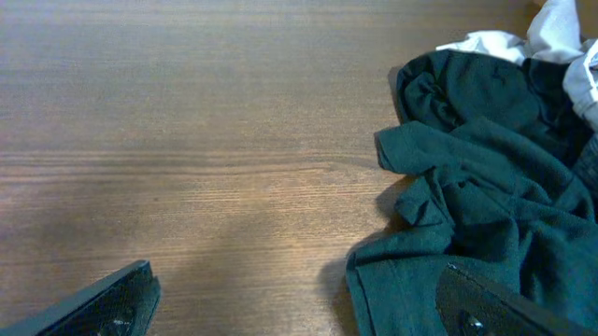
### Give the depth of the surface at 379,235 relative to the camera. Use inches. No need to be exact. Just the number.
10

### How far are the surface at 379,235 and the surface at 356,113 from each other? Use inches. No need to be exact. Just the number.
6

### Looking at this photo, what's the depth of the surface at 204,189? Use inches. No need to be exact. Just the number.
10

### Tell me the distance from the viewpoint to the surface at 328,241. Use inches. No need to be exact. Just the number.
9

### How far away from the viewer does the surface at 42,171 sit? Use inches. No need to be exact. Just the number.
10

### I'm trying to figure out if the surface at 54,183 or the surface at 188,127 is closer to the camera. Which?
surface at 54,183

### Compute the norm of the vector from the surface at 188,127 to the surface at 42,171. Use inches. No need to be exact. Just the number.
5

